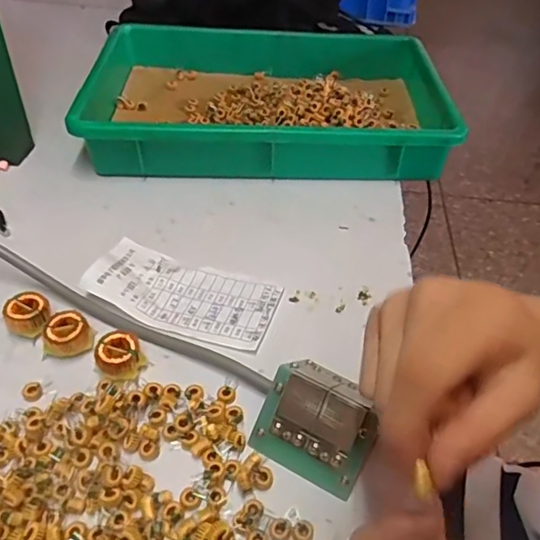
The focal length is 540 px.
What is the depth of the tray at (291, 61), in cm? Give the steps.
Edges: (66, 114), (466, 122)
Real size ~ 44.0 cm
Size in the image = sqrt((466 - 66)**2 + (122 - 114)**2) = 400 px
Distance from the camera = focal length * real size / size in the image = 540 * 44.0 / 400 = 59.4 cm
